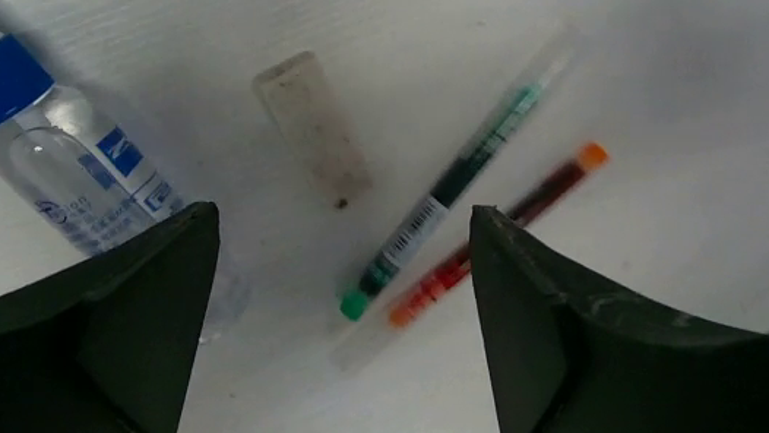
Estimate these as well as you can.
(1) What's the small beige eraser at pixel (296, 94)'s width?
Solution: 0.020 m.
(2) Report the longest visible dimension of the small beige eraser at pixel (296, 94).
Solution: 0.053 m.
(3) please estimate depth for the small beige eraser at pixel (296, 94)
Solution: 0.183 m.
